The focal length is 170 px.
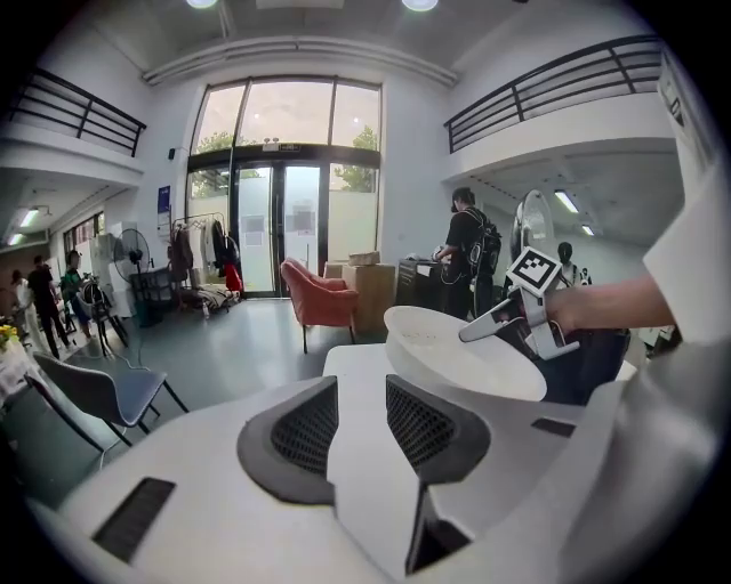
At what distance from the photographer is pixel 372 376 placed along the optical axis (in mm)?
370

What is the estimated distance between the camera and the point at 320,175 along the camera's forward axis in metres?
2.602

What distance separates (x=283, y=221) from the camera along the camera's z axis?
8.797 feet

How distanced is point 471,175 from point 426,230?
129.7 centimetres

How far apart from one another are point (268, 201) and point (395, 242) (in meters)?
2.326

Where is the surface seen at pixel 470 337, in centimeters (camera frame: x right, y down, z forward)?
(17.5, 7.3, 25.0)

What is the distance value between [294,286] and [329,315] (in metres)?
0.417

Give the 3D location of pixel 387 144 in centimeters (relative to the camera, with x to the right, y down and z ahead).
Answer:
(44.8, -261.8, 246.3)

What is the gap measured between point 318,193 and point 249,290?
7.044 ft

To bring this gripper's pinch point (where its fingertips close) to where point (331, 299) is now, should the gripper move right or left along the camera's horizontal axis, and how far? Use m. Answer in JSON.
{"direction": "left", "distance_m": 0.278}

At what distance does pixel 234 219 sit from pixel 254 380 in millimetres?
2704

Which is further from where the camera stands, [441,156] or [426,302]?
[441,156]

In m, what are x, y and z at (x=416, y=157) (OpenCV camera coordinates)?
(0.990, -2.480, 2.614)

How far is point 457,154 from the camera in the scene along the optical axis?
2.332m

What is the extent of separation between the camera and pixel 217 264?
2100 mm

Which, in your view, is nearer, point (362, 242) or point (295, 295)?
point (295, 295)

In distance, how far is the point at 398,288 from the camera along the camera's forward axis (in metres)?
2.743

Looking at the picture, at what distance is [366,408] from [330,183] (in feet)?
10.749

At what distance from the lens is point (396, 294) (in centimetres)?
280.0

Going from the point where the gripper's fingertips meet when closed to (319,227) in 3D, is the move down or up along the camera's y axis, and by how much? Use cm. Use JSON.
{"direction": "up", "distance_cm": 119.1}

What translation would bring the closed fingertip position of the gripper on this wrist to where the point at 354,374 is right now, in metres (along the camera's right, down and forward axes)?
(-0.026, 0.137, 0.267)

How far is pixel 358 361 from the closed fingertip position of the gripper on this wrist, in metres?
0.342

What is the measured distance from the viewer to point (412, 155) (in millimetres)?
2590

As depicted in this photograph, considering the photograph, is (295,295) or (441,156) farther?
(441,156)

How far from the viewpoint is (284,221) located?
269.5 centimetres

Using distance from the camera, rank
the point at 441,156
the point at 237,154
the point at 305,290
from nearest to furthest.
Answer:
1. the point at 305,290
2. the point at 237,154
3. the point at 441,156

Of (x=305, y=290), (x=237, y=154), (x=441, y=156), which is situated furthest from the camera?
(x=441, y=156)
